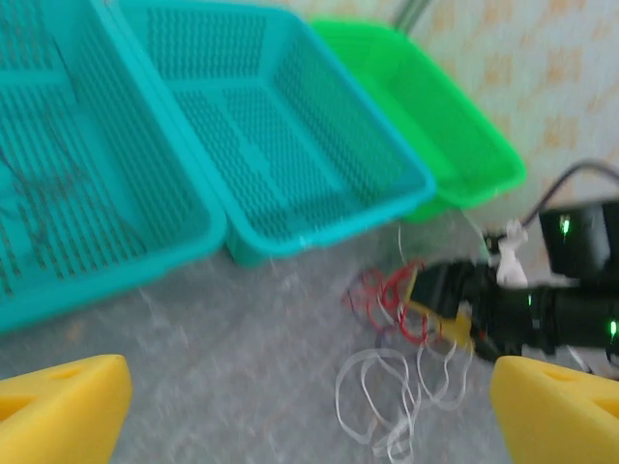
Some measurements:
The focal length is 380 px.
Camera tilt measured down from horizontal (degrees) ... 48°
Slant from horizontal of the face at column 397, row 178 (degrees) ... 78°
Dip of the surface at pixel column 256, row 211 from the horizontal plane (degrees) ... 1°
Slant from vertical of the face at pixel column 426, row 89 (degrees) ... 8°
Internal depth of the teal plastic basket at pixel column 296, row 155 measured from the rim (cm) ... 10.3 cm
